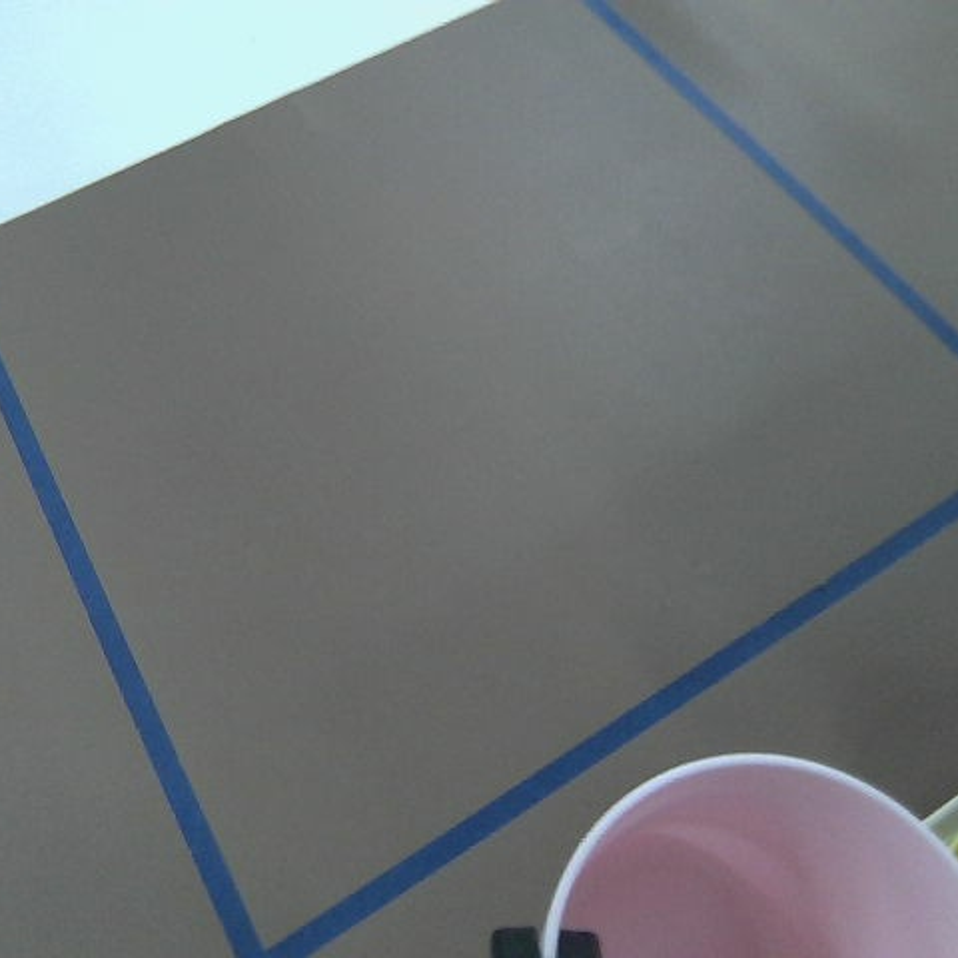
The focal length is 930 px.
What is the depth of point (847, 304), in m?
0.46
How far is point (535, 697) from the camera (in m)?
0.38
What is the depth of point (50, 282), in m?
0.48
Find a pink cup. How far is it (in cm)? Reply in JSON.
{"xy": [867, 867], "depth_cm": 20.6}
